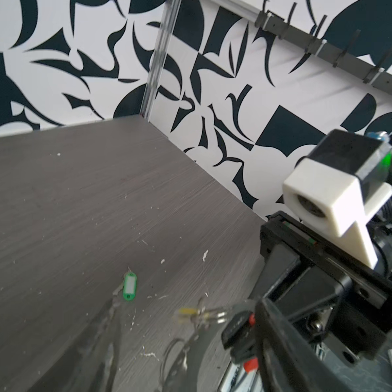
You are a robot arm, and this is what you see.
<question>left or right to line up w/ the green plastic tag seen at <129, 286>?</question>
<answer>left</answer>
